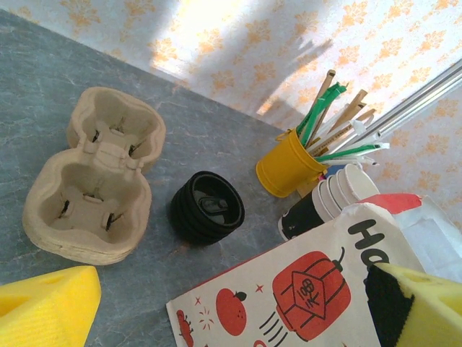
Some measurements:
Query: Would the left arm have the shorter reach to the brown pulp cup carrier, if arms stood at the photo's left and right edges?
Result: yes
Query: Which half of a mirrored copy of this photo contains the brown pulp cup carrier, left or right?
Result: right
